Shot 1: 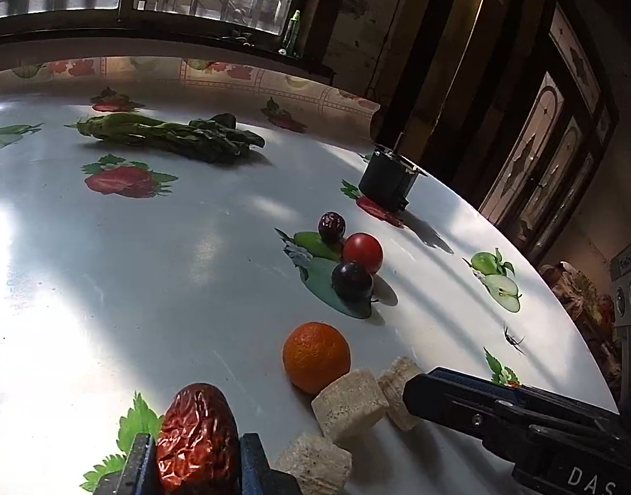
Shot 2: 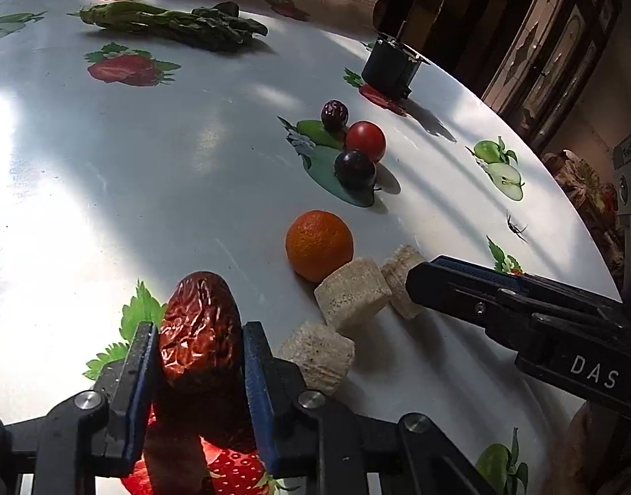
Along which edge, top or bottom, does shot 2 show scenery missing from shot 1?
bottom
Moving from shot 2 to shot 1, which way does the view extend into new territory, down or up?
up
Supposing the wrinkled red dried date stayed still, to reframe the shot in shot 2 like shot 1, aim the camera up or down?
up
